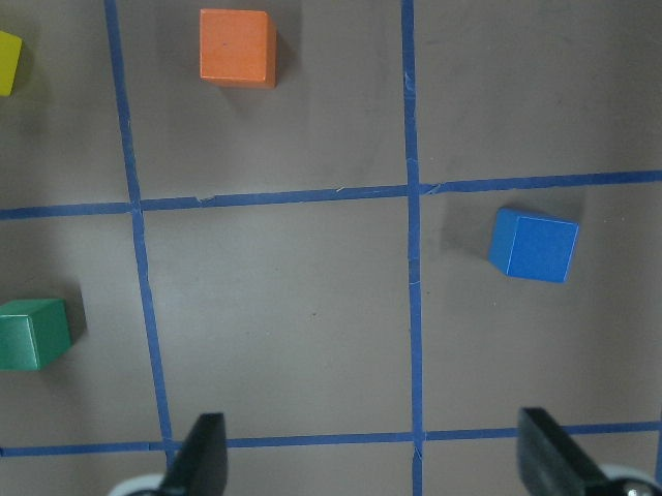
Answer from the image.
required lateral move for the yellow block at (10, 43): Left.
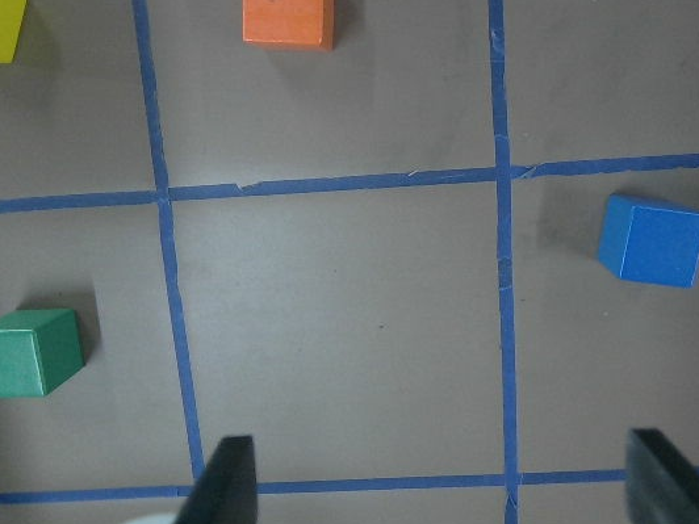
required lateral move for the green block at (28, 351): Left.
